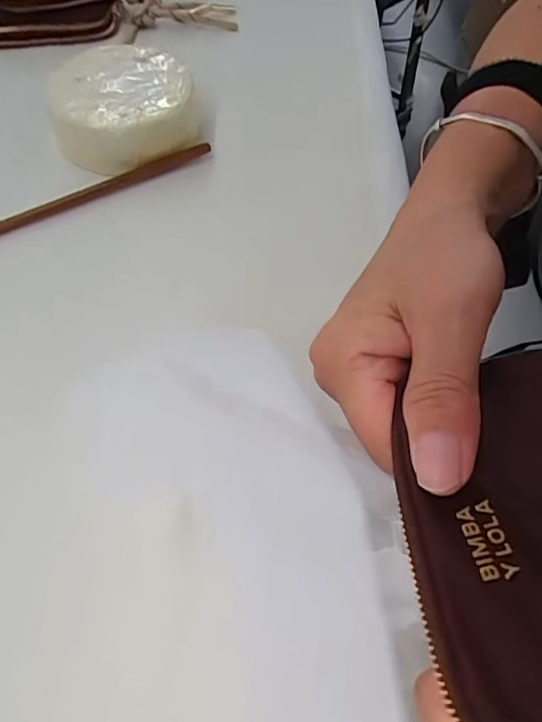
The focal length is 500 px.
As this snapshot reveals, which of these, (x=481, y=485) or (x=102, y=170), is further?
(x=102, y=170)

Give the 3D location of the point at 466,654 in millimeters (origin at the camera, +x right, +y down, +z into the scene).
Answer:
(51, 77, 133)

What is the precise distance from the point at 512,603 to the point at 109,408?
339 millimetres

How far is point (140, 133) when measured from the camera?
313mm

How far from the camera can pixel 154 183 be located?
34.1 cm

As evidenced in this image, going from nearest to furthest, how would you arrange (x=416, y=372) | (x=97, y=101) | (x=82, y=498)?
(x=416, y=372)
(x=97, y=101)
(x=82, y=498)

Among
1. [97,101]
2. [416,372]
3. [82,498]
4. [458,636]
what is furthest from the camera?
[82,498]

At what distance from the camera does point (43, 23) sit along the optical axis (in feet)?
1.335

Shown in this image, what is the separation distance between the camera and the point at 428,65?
187.2cm

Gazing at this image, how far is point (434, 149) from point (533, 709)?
0.212 meters

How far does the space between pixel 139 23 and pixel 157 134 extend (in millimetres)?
178

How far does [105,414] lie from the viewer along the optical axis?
40.9 cm

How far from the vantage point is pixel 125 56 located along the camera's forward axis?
0.336m

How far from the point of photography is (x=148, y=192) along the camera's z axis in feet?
1.131

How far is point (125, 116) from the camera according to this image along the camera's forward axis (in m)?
0.307

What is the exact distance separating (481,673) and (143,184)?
1.049 ft

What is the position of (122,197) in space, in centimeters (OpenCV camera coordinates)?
(-10.0, -11.0, 33.8)

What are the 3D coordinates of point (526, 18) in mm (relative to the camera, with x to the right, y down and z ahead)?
(131, -176, 258)

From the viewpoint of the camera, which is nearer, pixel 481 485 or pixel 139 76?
pixel 481 485

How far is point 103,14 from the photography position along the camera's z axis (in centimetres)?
40.9

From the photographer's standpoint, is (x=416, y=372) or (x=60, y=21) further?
(x=60, y=21)
